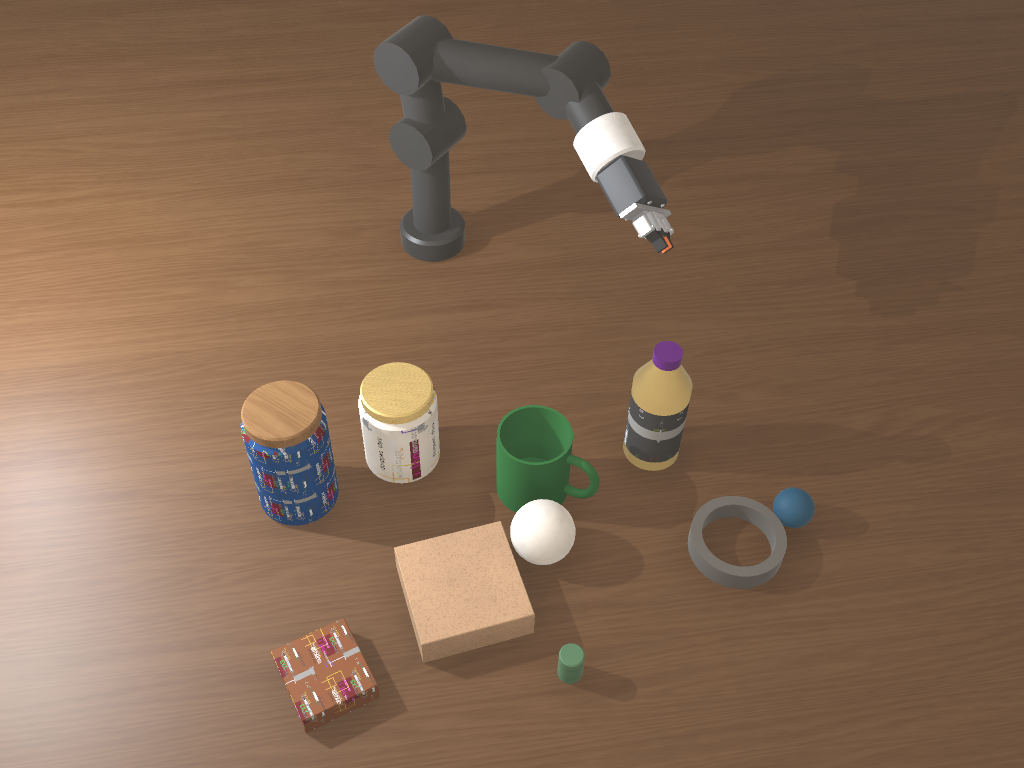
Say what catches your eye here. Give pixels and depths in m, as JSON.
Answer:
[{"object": "ball", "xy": [794, 507], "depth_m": 1.141}, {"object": "mug", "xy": [537, 444], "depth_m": 1.203}]

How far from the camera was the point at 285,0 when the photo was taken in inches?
72.93

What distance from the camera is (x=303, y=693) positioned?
3.314ft

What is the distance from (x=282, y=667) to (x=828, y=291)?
2.706 feet

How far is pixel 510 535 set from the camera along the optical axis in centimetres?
112.0

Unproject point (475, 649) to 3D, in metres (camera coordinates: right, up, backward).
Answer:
(-0.036, -0.259, -1.071)

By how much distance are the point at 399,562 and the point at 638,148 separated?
0.53m

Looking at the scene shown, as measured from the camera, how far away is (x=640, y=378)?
3.749 feet

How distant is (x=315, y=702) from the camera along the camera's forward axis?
1005 millimetres

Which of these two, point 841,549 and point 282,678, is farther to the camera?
point 841,549

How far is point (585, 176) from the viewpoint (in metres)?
1.56

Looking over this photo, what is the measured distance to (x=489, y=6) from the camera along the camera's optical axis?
1.85 meters

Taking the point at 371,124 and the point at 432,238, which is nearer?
the point at 432,238

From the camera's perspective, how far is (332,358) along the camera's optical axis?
1320 mm

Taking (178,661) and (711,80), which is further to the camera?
(711,80)

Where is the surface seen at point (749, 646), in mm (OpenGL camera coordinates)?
(233, -258, -1078)

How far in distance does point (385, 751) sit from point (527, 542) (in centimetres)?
23.9

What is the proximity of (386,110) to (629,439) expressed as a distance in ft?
2.38
